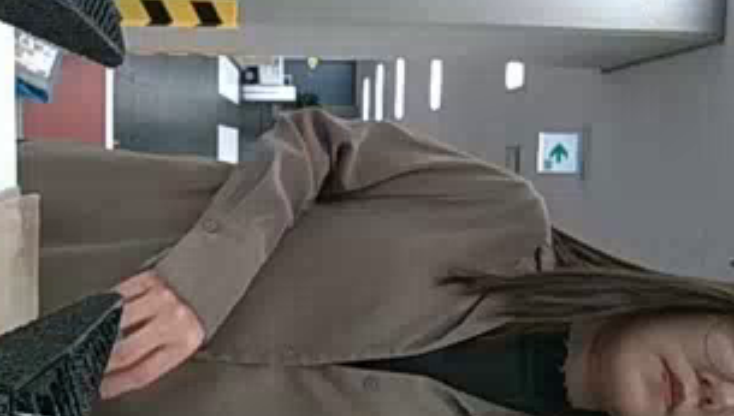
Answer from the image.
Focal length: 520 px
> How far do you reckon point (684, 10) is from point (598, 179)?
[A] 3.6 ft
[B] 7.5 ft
[A] 3.6 ft
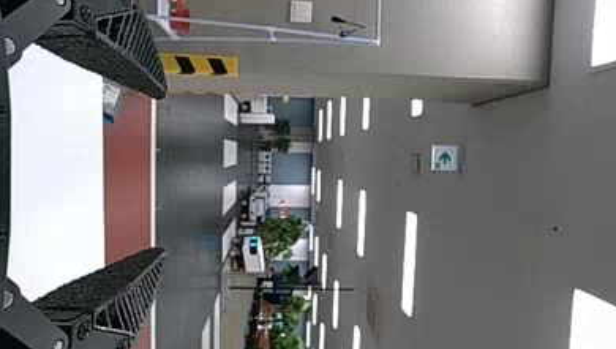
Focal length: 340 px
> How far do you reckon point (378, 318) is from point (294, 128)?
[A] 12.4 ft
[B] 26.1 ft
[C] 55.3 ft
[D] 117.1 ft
[B] 26.1 ft
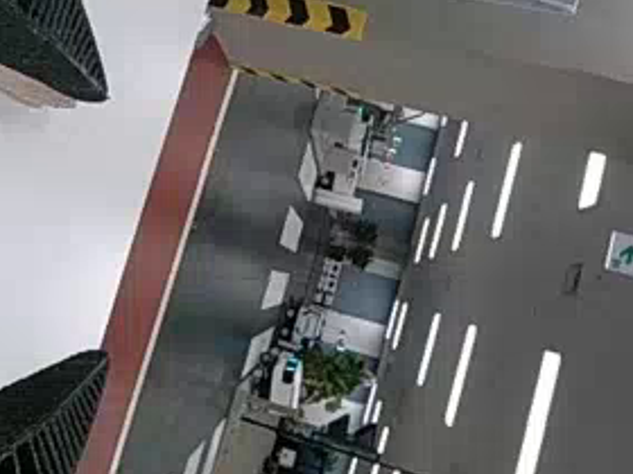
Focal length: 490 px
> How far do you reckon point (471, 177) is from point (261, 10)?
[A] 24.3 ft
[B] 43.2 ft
[A] 24.3 ft
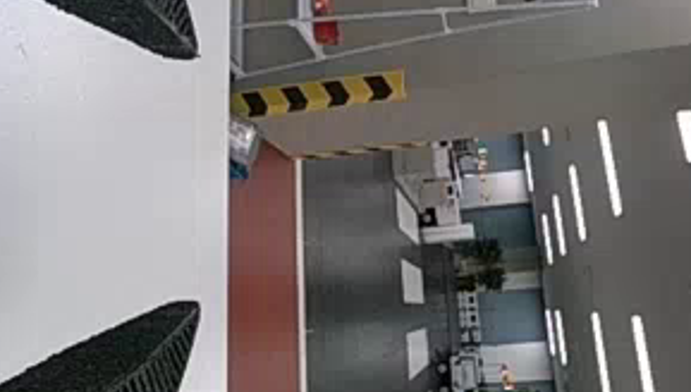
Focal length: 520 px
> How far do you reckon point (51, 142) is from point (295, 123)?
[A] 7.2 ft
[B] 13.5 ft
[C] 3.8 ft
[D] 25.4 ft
[A] 7.2 ft
